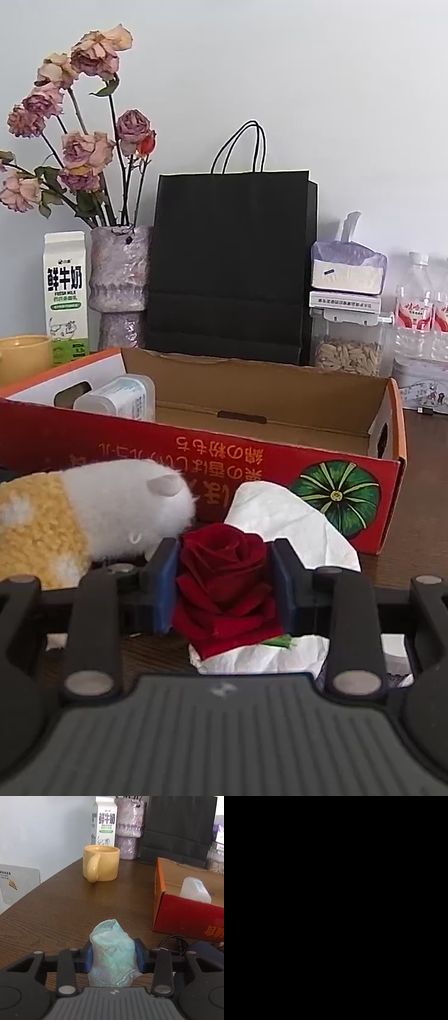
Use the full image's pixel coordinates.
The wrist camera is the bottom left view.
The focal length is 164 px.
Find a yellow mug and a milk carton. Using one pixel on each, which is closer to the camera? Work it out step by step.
Yellow mug: at (100, 863), depth ≈ 38.3 cm
Milk carton: at (104, 821), depth ≈ 51.3 cm
Compare the depths: 38.3 < 51.3
Answer: yellow mug
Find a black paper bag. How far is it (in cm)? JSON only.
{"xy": [179, 825], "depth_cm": 51.5}
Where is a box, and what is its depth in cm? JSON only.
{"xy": [203, 913], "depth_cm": 22.0}
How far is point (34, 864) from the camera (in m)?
0.86
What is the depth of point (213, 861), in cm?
53.4
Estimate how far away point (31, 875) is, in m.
0.90
